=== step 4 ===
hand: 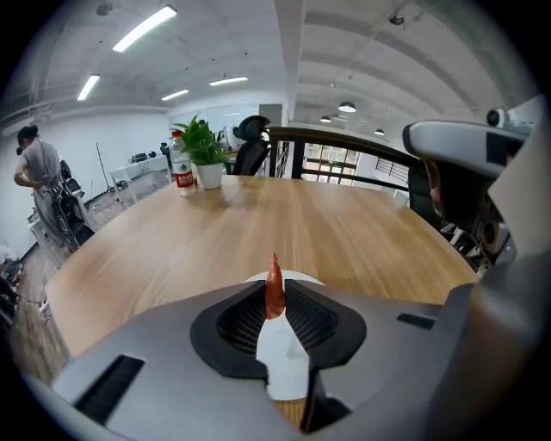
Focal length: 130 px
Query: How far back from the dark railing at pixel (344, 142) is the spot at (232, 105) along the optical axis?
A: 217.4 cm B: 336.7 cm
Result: B
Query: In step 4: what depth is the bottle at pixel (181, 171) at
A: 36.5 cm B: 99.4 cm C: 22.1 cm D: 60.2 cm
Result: A
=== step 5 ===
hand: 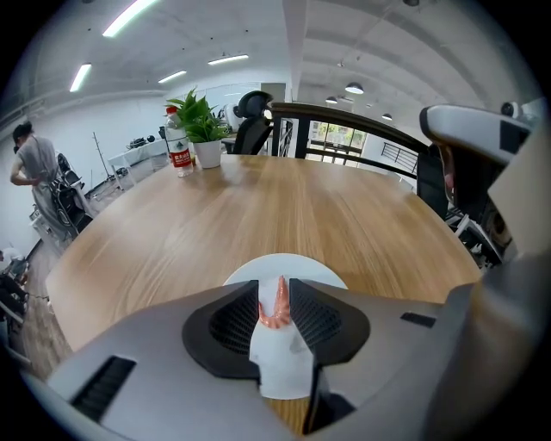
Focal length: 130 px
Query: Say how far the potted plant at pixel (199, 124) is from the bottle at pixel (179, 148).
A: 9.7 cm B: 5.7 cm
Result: A
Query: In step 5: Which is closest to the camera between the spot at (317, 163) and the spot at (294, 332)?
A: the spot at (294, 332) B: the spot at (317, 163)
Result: A
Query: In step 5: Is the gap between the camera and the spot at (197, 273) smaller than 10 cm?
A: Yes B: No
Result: B
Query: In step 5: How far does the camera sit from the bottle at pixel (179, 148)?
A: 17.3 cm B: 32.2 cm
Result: B
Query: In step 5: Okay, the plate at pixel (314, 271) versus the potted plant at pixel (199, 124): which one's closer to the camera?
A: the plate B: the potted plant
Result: A
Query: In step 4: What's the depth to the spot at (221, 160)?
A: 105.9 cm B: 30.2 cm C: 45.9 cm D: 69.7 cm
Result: C
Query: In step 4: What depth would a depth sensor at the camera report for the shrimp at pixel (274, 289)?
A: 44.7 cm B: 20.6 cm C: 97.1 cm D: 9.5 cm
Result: D
